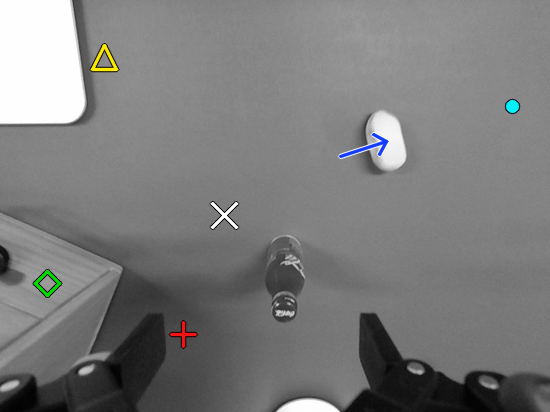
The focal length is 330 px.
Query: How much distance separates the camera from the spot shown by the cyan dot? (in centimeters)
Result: 48.2 cm
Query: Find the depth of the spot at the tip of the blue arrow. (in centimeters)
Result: 44.7 cm
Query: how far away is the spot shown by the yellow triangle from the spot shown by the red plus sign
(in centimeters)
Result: 44.9 cm
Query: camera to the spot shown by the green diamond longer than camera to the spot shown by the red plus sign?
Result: no
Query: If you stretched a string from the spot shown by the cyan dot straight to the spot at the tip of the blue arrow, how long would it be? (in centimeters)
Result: 21.0 cm
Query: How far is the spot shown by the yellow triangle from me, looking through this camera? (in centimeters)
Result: 46.5 cm
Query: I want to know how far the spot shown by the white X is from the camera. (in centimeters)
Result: 51.7 cm
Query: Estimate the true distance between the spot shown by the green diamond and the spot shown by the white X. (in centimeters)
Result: 25.0 cm
